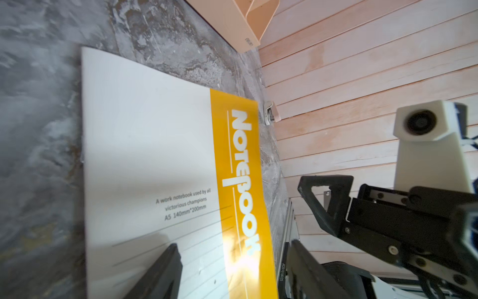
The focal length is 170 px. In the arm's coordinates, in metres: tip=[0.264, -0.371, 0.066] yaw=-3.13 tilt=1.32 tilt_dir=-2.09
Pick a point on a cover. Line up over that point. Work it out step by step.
Cover: at (160, 145)
Where the gripper would land: (168, 249)
Error right in the image ≈ -0.030 m
Error up in the image ≈ 0.059 m
Image right, in the arm's axes = (cos(yaw), sin(yaw)) = (cos(-3.13), sin(-3.13)) = (-1.000, -0.012)
Image up, in the arm's axes = (-sin(yaw), cos(yaw)) = (0.012, -1.000)
Move = error right * image right + error up * image up = -0.030 * (-1.000, -0.012) + 0.059 * (0.012, -1.000) = (0.031, -0.059) m
Goal = tip + move = (0.264, -0.371) + (0.031, -0.059) = (0.295, -0.430) m
Distance to move = sqrt(0.031^2 + (-0.059)^2) = 0.067 m
Lined up to begin with (within 0.02 m)? 0.067 >= 0.02, so no
